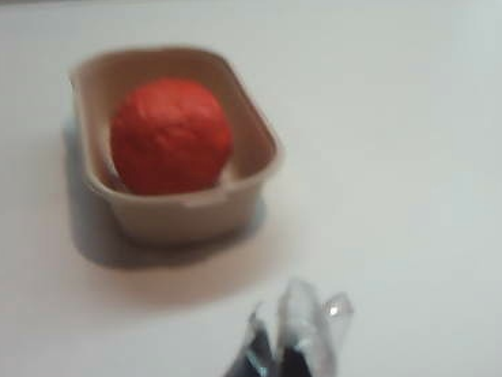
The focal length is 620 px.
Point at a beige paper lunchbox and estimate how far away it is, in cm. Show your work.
Pixel: (182, 218)
Opposite edges: (82, 156), (271, 131)
Apparent size = √((271 − 82)² + (156 − 131)²) = 191 px
Real size ≈ 11.3 cm
Depth = focal length × real size / apparent size = 620 × 11.3 / 191 = 36.7 cm
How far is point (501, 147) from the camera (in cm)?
50.0
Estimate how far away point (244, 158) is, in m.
0.42
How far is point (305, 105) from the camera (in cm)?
52.8
